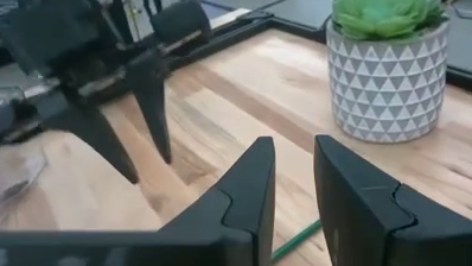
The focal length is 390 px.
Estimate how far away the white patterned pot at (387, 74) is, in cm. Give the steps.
Physical size: about 12.3 cm
Edges: (329, 82), (443, 83)
Apparent size = sqrt((443 - 329)^2 + (83 - 82)^2) = 114 px
Distance = focal length * physical size / apparent size = 390 * 12.3 / 114 = 42.1 cm
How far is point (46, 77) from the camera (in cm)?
26.7
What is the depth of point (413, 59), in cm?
38.6
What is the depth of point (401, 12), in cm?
38.7
